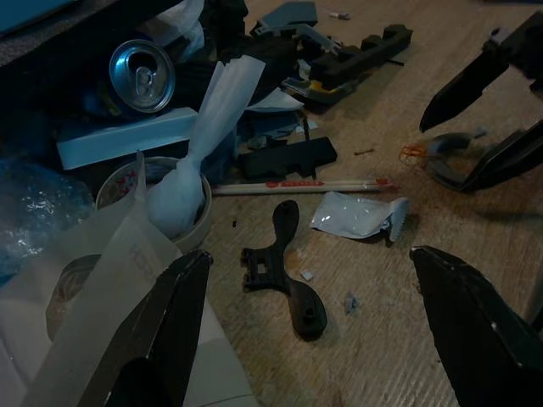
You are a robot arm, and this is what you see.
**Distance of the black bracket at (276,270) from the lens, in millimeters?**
236 mm

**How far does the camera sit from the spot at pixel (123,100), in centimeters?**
25.6 cm

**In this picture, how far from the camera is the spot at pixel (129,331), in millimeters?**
70 mm

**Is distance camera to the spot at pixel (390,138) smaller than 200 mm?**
no

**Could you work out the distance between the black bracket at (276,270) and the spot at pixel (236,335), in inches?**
1.9 in

